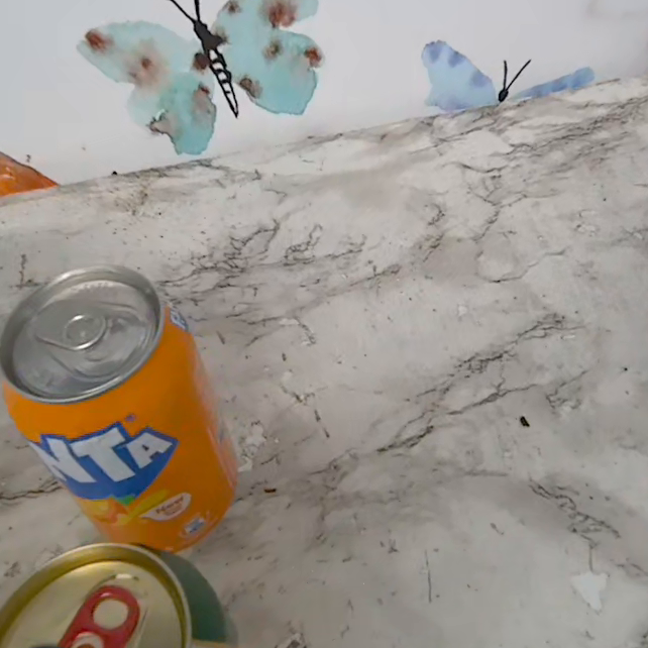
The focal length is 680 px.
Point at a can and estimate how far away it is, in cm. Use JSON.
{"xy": [113, 406], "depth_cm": 21.8}
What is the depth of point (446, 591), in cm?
28.6
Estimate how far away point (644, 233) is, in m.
0.41
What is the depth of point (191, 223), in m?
0.43
